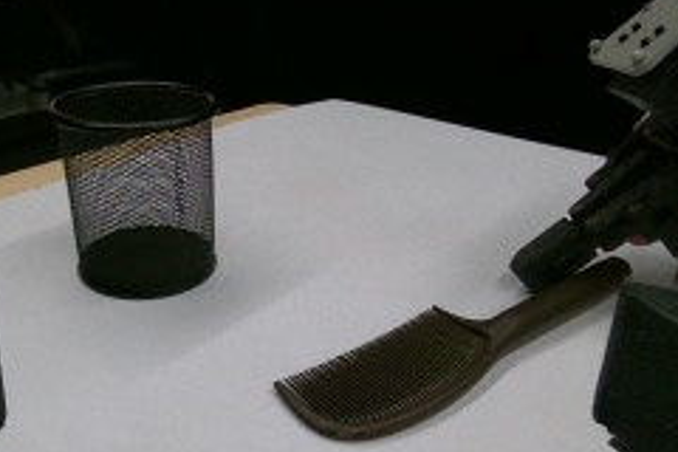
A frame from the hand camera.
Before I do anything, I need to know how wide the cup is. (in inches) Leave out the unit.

3.0

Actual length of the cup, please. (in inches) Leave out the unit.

4.9

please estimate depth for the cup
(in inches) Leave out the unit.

12.1

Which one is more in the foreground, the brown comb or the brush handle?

brown comb

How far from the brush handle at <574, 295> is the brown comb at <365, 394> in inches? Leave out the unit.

5.6

